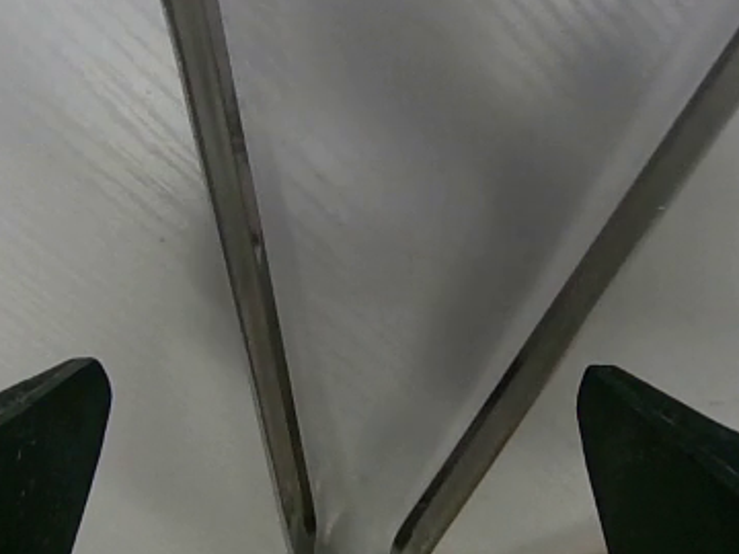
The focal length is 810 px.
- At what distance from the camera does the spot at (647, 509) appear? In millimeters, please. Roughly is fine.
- 114 millimetres, roughly.
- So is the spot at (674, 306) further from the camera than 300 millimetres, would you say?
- no
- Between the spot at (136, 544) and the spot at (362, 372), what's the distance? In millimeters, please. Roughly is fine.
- Roughly 82 millimetres in a straight line.
